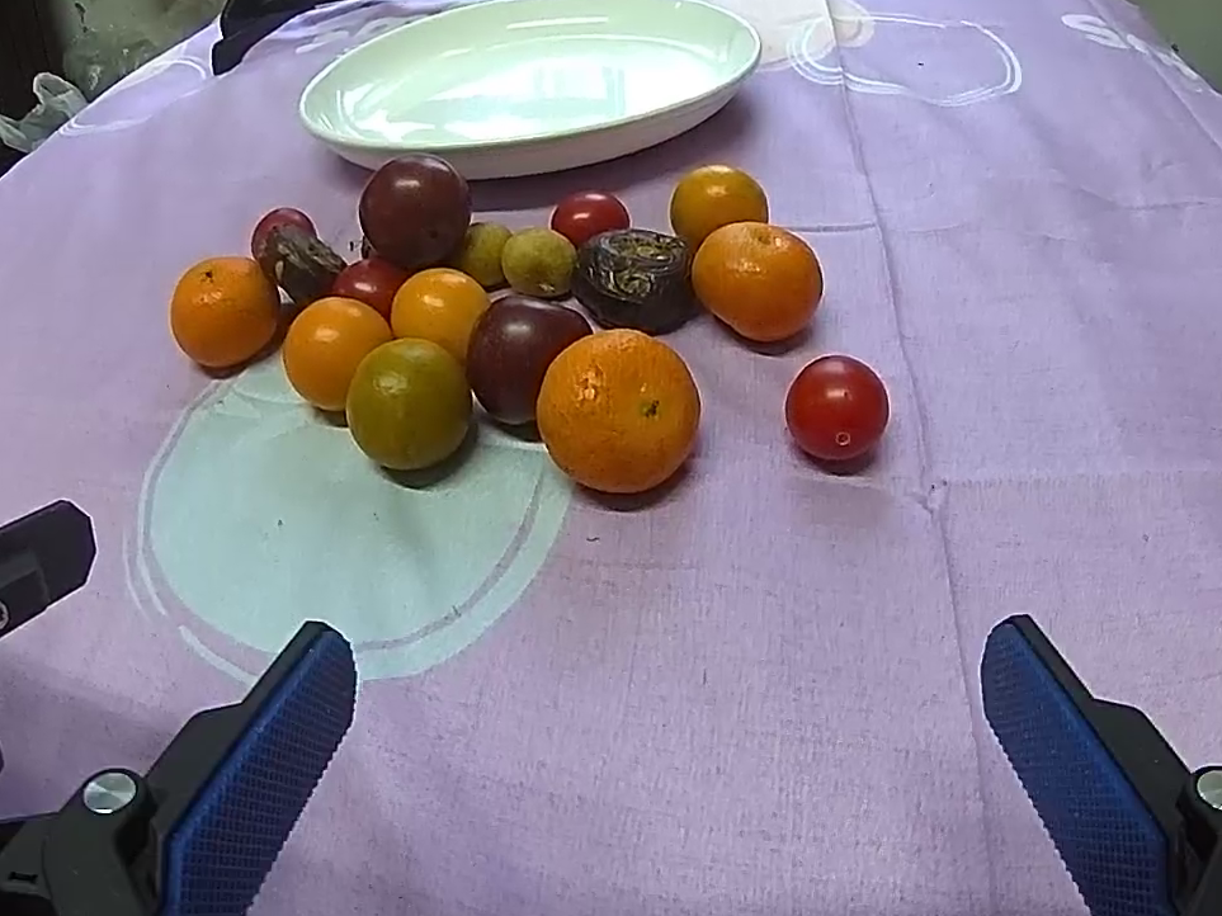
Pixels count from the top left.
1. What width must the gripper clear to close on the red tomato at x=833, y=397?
29 mm.
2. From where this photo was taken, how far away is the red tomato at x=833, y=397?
215 mm.
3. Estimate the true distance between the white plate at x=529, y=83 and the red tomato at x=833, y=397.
317 mm.
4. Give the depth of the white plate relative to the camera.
434 mm.
